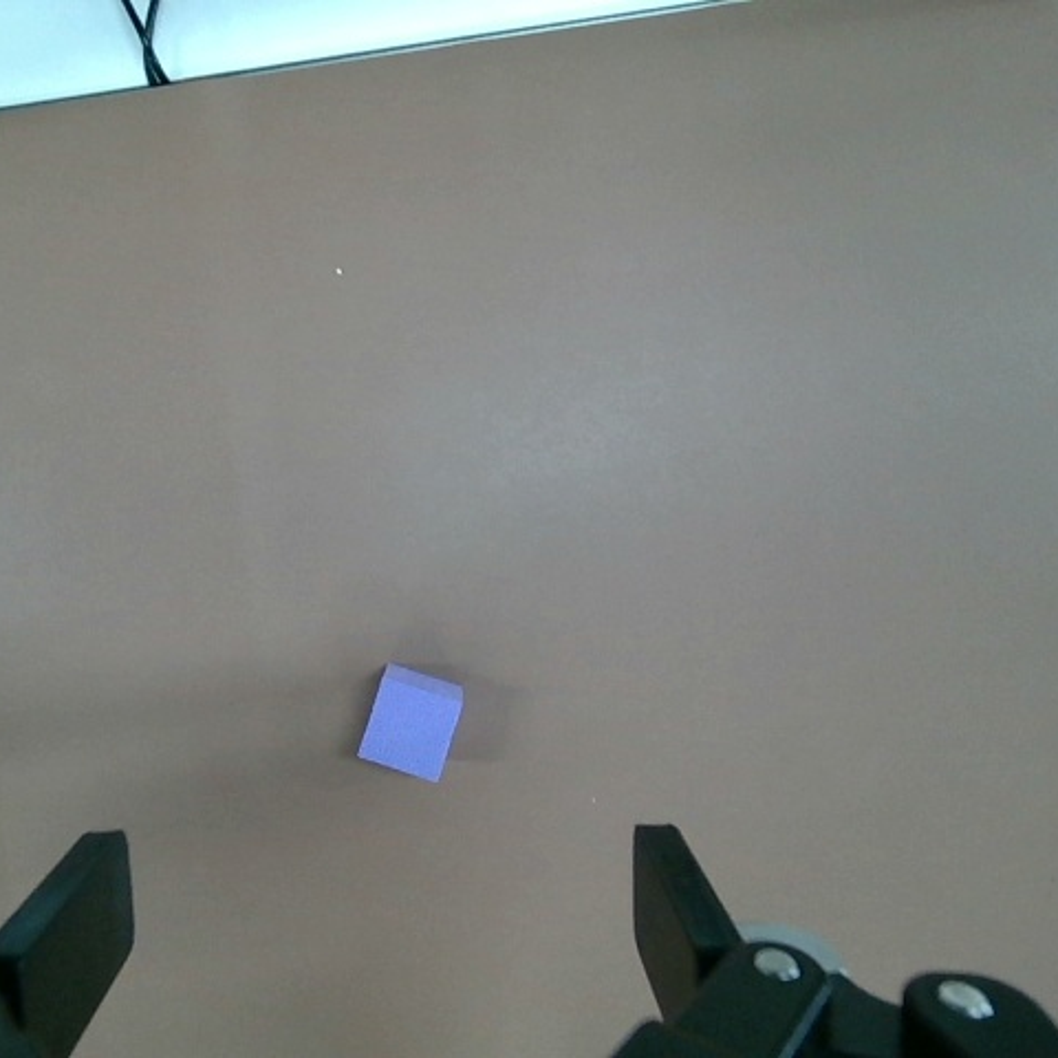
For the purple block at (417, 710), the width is 5.9 centimetres.
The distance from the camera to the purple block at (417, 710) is 59.9 centimetres.
